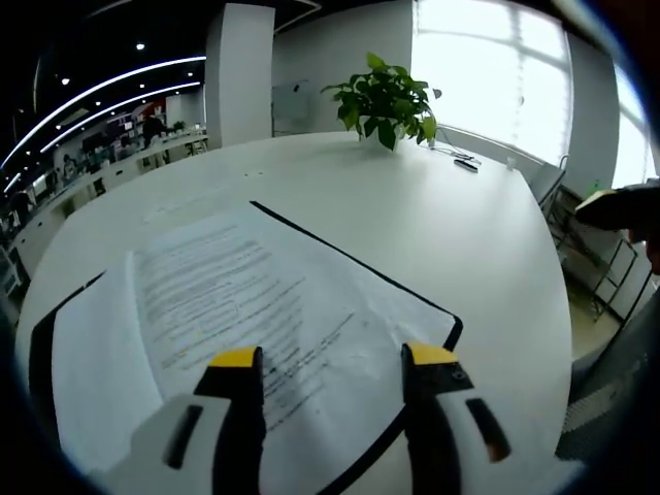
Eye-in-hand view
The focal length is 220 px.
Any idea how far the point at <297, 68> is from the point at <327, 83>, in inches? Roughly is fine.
29in
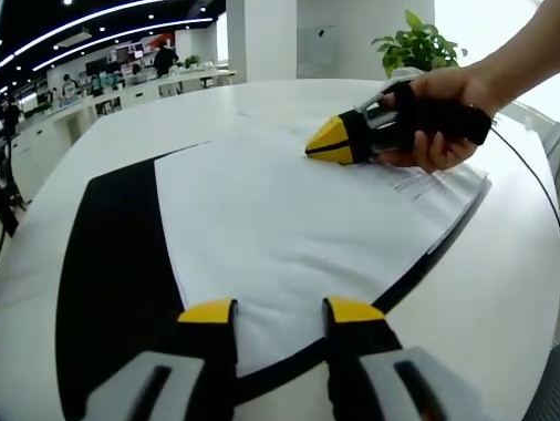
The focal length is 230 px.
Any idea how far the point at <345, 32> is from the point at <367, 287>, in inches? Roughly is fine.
135in
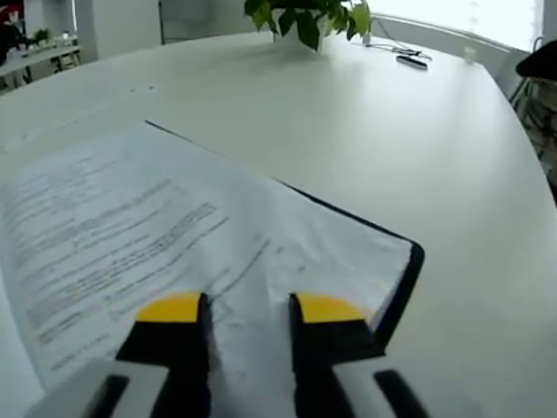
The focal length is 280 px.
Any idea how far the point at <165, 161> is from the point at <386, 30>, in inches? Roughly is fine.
89in
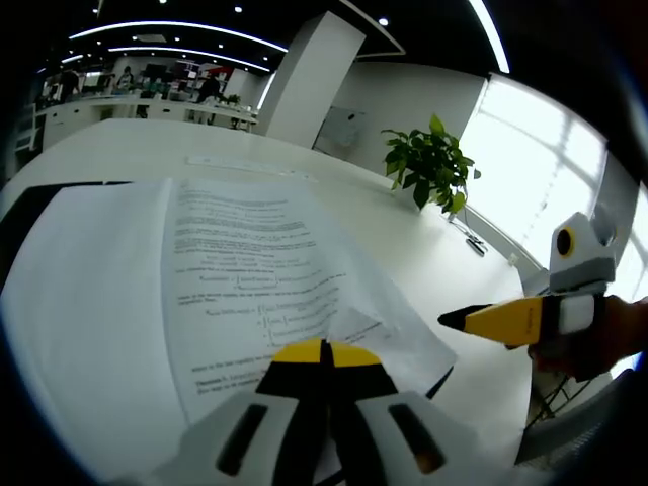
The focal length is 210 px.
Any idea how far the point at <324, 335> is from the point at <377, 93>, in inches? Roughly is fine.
142in
